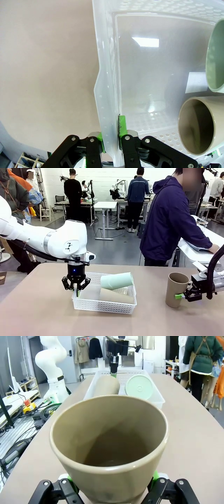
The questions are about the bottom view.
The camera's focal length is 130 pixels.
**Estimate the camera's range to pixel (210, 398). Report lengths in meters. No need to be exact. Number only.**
1.65

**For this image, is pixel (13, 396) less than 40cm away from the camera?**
No

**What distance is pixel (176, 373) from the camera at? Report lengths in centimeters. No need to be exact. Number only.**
239

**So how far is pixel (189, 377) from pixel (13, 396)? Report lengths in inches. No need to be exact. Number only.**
88

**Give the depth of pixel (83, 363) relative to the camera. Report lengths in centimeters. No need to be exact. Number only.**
372

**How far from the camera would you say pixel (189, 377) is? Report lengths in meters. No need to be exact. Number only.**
1.49

